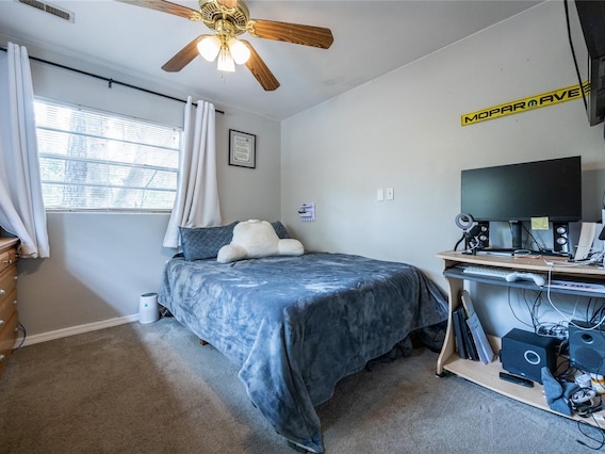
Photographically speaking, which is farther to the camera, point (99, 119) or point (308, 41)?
point (99, 119)

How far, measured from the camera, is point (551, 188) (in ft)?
5.20

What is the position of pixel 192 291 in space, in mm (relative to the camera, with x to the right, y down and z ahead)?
(-845, 497, 2137)

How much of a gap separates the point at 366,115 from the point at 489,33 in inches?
44.6

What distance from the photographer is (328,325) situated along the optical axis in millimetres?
1431

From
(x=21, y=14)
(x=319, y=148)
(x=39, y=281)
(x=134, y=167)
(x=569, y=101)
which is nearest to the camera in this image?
(x=569, y=101)

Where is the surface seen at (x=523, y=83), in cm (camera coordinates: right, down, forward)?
(153, -99, 183)

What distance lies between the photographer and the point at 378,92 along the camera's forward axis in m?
2.69

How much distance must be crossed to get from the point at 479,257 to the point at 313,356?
3.79ft

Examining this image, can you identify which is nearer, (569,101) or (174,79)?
(569,101)

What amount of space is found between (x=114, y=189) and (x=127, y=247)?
0.58 metres

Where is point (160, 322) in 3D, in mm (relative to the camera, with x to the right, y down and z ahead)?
(-1402, 944, 2756)

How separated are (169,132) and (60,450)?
270cm

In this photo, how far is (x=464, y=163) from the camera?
6.96ft

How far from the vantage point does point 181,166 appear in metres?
2.97

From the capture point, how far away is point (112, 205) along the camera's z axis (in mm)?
2688

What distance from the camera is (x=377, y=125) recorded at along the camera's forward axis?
2714 millimetres

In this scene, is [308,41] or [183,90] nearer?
[308,41]

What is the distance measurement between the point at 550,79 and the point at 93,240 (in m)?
3.78

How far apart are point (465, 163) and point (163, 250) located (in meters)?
2.99

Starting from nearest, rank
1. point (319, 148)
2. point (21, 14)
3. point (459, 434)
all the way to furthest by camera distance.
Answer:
point (459, 434), point (21, 14), point (319, 148)

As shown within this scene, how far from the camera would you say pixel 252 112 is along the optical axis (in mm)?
3601

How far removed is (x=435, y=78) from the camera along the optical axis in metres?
2.28
